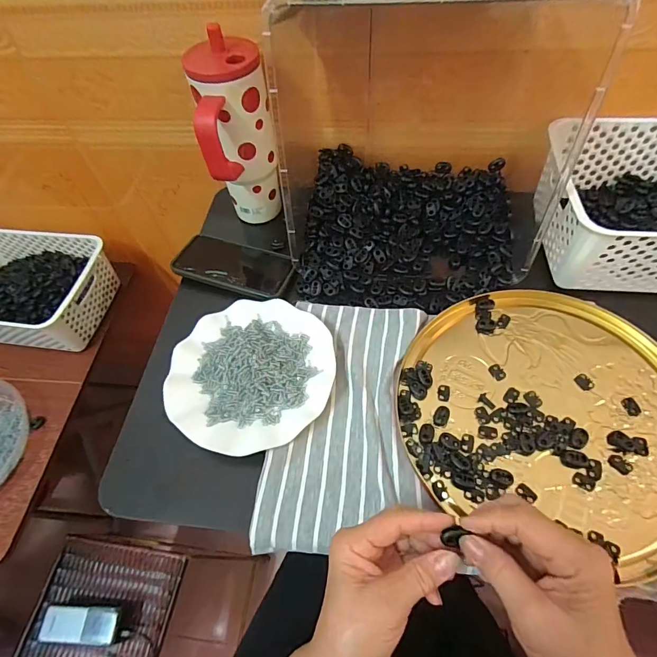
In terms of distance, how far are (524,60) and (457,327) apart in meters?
0.319

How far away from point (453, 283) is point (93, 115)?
575mm

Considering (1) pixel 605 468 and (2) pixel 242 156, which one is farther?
(2) pixel 242 156

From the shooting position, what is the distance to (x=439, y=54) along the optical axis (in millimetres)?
467

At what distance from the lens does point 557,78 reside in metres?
0.462

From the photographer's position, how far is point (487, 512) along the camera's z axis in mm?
275

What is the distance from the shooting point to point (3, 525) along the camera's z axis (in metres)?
0.588

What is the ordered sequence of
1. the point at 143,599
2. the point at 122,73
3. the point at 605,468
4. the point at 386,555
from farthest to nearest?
the point at 143,599 > the point at 122,73 > the point at 605,468 > the point at 386,555

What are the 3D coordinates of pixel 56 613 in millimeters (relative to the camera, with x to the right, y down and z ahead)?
(-455, 478, 664)

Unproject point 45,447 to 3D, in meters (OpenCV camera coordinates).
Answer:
(-0.467, 0.196, 0.653)

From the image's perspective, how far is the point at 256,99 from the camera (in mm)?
452

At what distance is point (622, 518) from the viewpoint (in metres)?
0.355

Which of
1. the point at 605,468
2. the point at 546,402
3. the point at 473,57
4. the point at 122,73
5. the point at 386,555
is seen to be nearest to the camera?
the point at 386,555

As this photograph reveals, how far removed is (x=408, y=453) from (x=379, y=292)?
202 mm

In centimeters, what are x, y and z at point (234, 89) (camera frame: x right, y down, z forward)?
(-10.3, -26.1, 43.3)

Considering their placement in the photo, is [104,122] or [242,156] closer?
[242,156]

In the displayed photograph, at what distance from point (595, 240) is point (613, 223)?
6.26 inches

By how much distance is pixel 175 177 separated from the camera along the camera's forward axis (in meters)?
0.667

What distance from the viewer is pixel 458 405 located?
1.382 ft

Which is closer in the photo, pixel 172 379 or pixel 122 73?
pixel 172 379

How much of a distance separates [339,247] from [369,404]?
213mm

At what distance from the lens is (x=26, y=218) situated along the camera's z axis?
2.986ft

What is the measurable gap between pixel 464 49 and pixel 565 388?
1.321 feet
